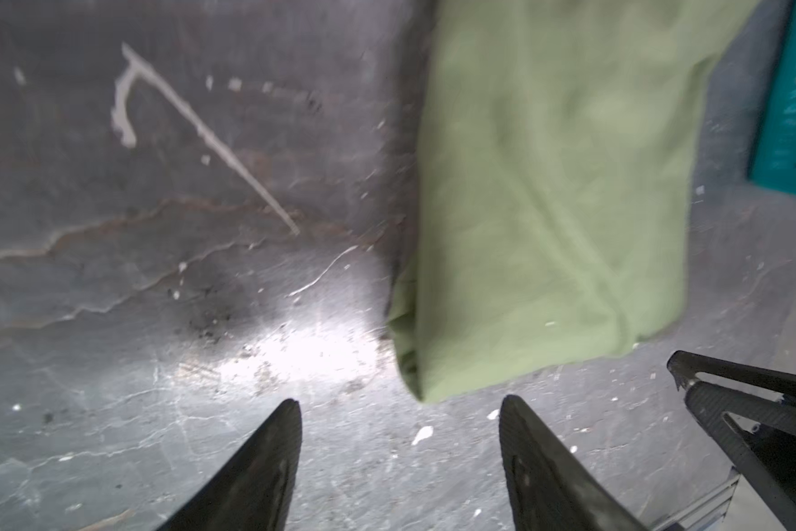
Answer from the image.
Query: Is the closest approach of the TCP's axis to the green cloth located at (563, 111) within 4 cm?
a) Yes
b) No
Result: b)
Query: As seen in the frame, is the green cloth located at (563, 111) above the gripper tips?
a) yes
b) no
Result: a)
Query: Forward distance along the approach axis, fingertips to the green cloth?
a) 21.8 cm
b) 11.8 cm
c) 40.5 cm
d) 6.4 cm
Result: d)
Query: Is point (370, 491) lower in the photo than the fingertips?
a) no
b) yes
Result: b)
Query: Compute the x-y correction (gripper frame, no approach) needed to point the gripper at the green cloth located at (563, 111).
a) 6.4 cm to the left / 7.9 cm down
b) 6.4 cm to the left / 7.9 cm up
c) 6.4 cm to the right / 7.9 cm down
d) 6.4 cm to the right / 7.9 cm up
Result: d)
